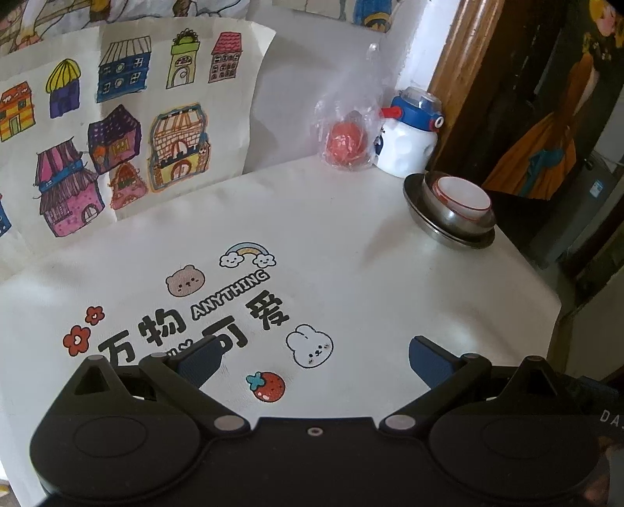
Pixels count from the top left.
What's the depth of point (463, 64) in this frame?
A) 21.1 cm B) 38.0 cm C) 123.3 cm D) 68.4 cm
B
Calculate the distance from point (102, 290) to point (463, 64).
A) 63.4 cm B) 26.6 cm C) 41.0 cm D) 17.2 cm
A
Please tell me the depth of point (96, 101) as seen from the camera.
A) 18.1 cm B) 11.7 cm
A
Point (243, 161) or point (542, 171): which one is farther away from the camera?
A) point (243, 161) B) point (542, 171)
B
